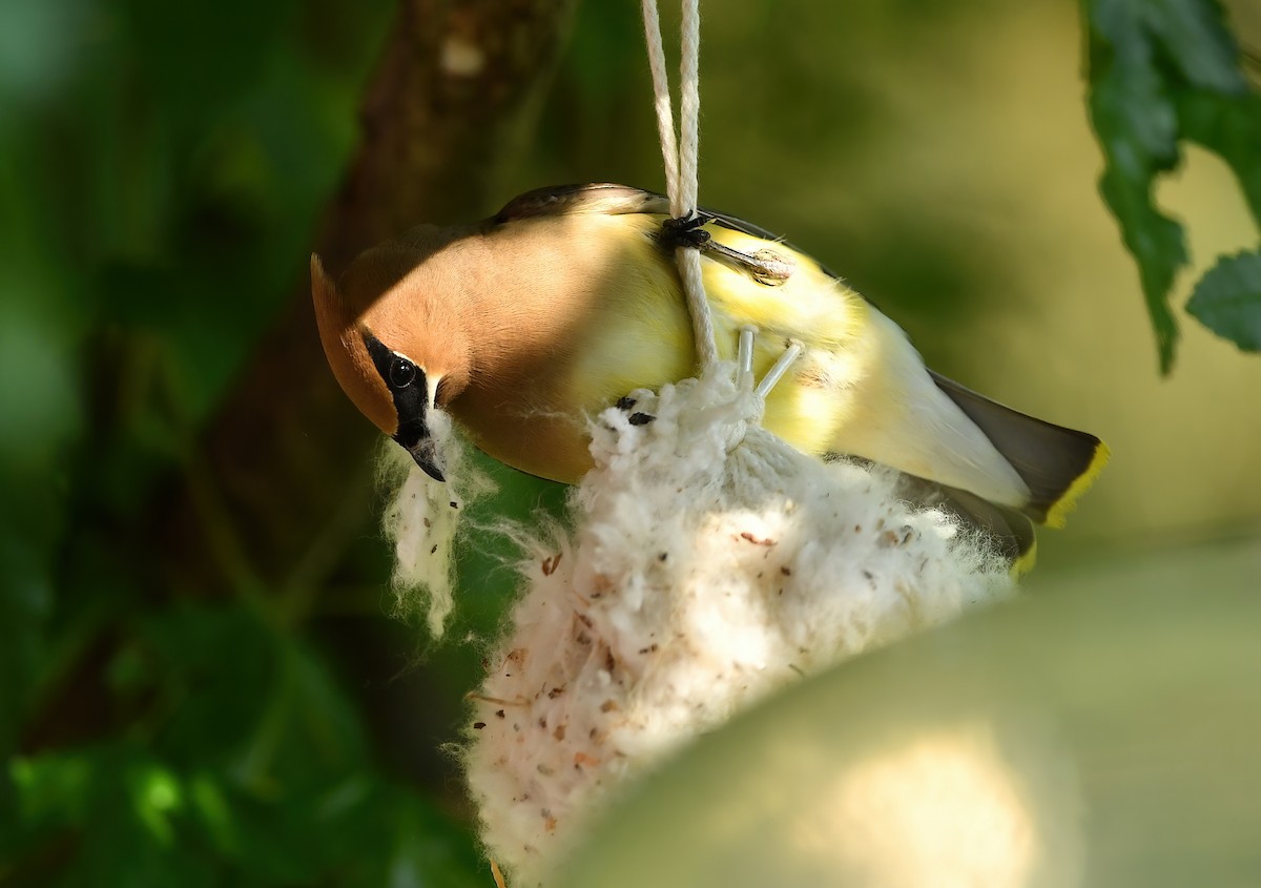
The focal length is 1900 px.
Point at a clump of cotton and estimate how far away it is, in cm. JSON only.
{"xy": [428, 521], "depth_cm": 35.6}
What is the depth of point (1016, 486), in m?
0.365
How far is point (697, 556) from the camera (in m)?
0.317
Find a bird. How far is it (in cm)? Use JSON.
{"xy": [626, 328], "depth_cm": 34.2}
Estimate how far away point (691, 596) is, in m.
0.313
